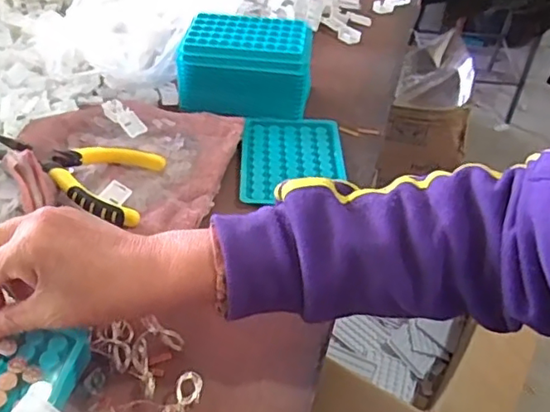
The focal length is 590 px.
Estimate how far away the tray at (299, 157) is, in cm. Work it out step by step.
Opposite edges: (239, 162), (344, 162)
Real size ~ 10.0 cm
Apparent size = 344 - 239 = 105 px
Depth = focal length * real size / apparent size = 590 * 10.0 / 105 = 56.2 cm
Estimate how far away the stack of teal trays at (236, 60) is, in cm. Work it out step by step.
Opposite edges: (175, 66), (311, 66)
Real size ~ 14.3 cm
Apparent size = 311 - 175 = 136 px
Depth = focal length * real size / apparent size = 590 * 14.3 / 136 = 62.0 cm
